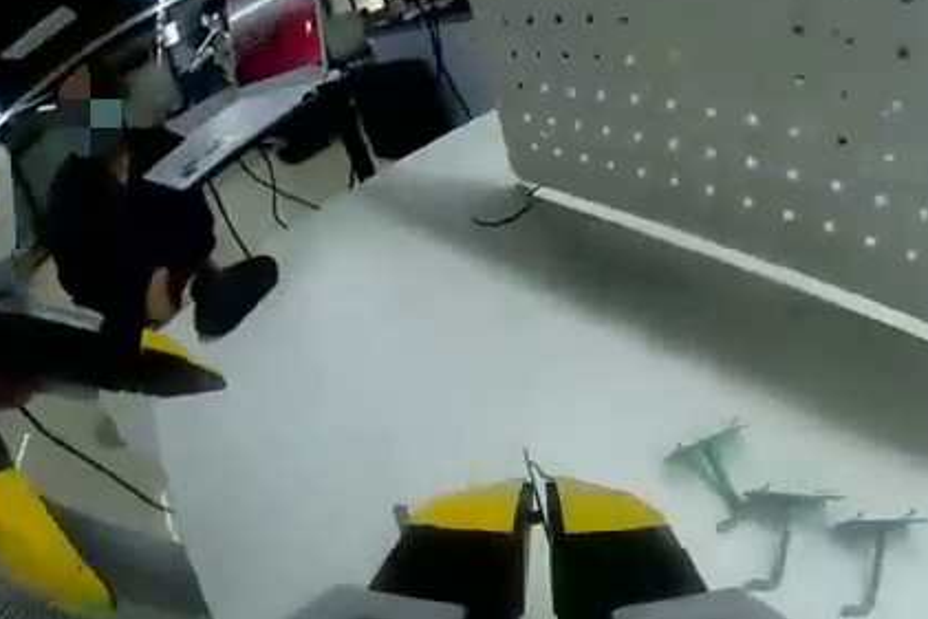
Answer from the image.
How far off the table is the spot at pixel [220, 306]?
Approximately 21 mm
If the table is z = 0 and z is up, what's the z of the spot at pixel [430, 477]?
Approximately 0 mm
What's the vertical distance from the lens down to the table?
Approximately 202 mm
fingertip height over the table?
Approximately 80 mm
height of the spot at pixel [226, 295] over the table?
Approximately 24 mm
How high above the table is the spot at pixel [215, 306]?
Approximately 22 mm
